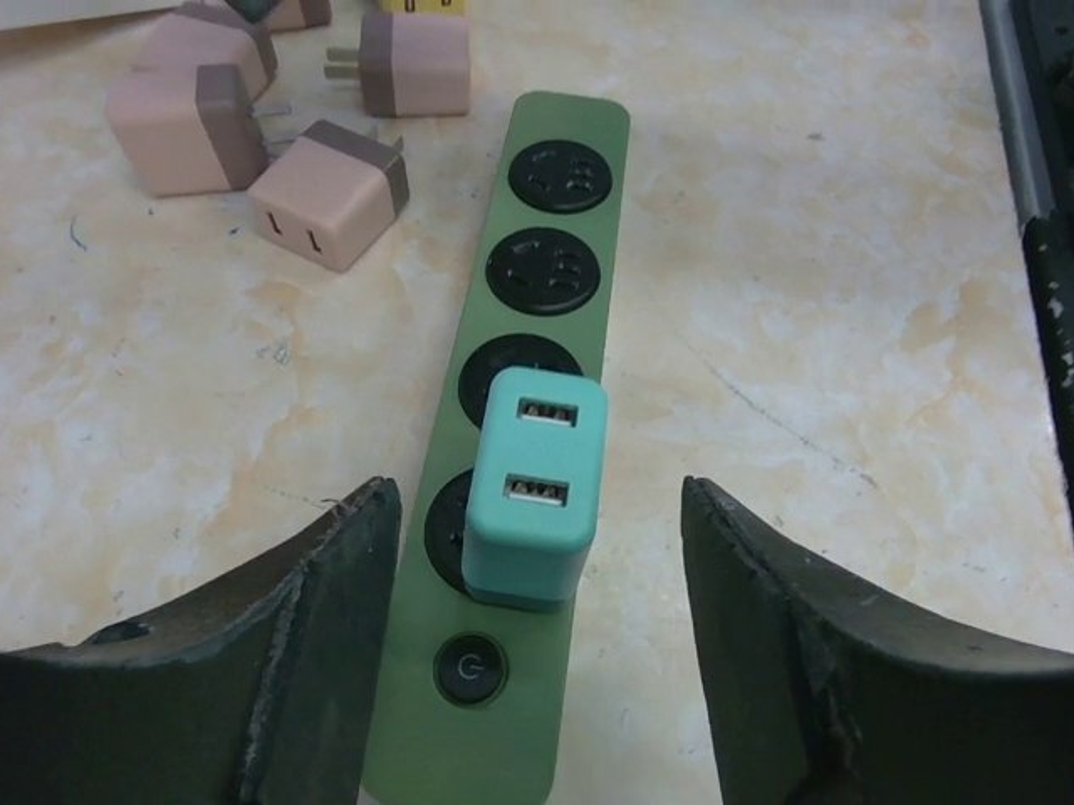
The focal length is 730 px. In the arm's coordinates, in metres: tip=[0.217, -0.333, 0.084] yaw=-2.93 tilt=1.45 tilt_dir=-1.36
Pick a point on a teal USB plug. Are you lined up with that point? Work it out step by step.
Teal USB plug: pixel (534, 498)
Spot straight below the gripper: (538, 496)
Error right in the picture ≈ -0.001 m
Error up in the picture ≈ -0.004 m
Picture right, in the arm's axes = (cos(yaw), sin(yaw)) = (cos(-2.93), sin(-2.93)) = (-0.978, -0.210)
Picture up, in the arm's axes = (-sin(yaw), cos(yaw)) = (0.210, -0.978)
Move = error right × picture right + error up × picture up = -0.001 × (-0.978, -0.210) + (-0.004) × (0.210, -0.978) = (0.000, 0.004) m
Goal = tip + move = (0.217, -0.333) + (0.000, 0.004) = (0.217, -0.329) m
Length of the move = √(0.000² + 0.004²) = 0.004 m
Lined up (within 0.02 m)? 0.004 < 0.02, so yes
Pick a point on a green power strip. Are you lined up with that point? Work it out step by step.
Green power strip: pixel (465, 733)
Spot straight below the gripper: (538, 496)
Error right in the picture ≈ -0.017 m
Error up in the picture ≈ -0.039 m
Picture right, in the arm's axes = (cos(yaw), sin(yaw)) = (cos(-2.93), sin(-2.93)) = (-0.978, -0.210)
Picture up, in the arm's axes = (-sin(yaw), cos(yaw)) = (0.210, -0.978)
Move = error right × picture right + error up × picture up = -0.017 × (-0.978, -0.210) + (-0.039) × (0.210, -0.978) = (0.008, 0.042) m
Goal = tip + move = (0.217, -0.333) + (0.008, 0.042) = (0.225, -0.291) m
Length of the move = √(0.008² + 0.042²) = 0.043 m
Lined up (within 0.02 m)? 0.043 ≥ 0.02, so no
